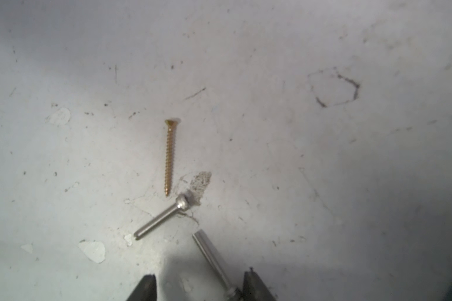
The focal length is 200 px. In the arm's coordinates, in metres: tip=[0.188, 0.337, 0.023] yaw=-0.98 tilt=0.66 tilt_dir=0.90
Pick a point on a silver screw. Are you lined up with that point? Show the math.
Silver screw: pixel (216, 267)
Where the gripper would land if lowered vertically: (199, 277)
Gap right in the picture ≈ 0.008 m
Gap up in the picture ≈ 0.005 m
Picture right, in the arm's axes = (cos(yaw), sin(yaw)) = (cos(-0.98), sin(-0.98)) = (0.557, -0.830)
Picture up, in the arm's axes = (-sin(yaw), cos(yaw)) = (0.830, 0.557)
Move = gap right · picture right + gap up · picture up = 0.008 · (0.557, -0.830) + 0.005 · (0.830, 0.557) = (0.009, -0.004) m
New position = tip + move = (0.188, 0.337) + (0.009, -0.004) = (0.197, 0.333) m
Length of the move = √(0.009² + (-0.004)²) = 0.010 m
Lined up (within 0.02 m)? 0.010 < 0.02, so yes
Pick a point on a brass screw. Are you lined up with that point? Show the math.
Brass screw: pixel (169, 156)
Where the gripper would land if lowered vertically: (199, 277)
Gap right in the picture ≈ -0.017 m
Gap up in the picture ≈ 0.059 m
Picture right, in the arm's axes = (cos(yaw), sin(yaw)) = (cos(-0.98), sin(-0.98)) = (0.557, -0.830)
Picture up, in the arm's axes = (-sin(yaw), cos(yaw)) = (0.830, 0.557)
Move = gap right · picture right + gap up · picture up = -0.017 · (0.557, -0.830) + 0.059 · (0.830, 0.557) = (0.040, 0.047) m
New position = tip + move = (0.188, 0.337) + (0.040, 0.047) = (0.228, 0.384) m
Length of the move = √(0.040² + 0.047²) = 0.062 m
Lined up (within 0.02 m)? 0.062 ≥ 0.02, so no
